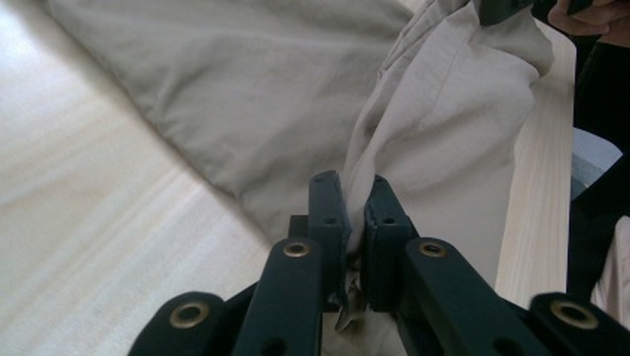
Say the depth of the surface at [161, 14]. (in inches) 7.9 in.
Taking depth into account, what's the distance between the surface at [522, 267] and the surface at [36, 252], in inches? About 10.1 in, straight-line.
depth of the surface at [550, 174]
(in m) 0.261 m, roughly.
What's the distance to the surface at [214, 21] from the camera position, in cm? The depth is 21.6 cm.
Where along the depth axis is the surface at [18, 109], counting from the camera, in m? 0.161 m, roughly.
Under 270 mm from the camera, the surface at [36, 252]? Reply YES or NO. YES.
